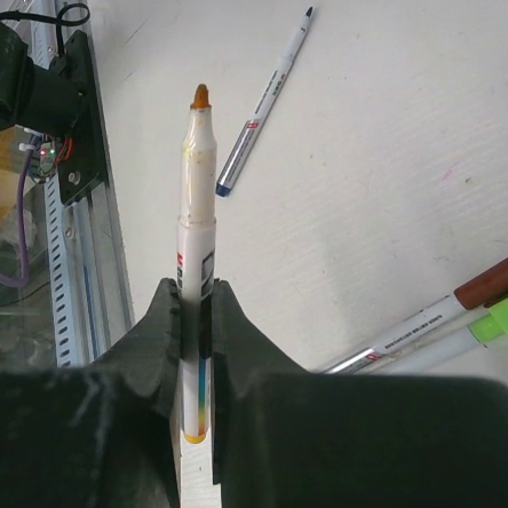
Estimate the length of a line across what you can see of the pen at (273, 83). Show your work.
Physical size ≈ 13.4 cm
Opposite edges: (219, 194), (311, 7)
Apparent size = √((311 - 219)² + (194 - 7)²) = 208 px
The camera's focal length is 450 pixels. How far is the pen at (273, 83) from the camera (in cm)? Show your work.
Distance = focal length × physical size / apparent size = 450 × 13.4 / 208 = 29.0 cm
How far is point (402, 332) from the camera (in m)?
0.218
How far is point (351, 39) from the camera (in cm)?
26.6
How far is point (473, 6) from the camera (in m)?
0.222
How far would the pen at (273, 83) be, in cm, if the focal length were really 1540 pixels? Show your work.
Distance = focal length × physical size / apparent size = 1540 × 13.4 / 208 = 99.2 cm
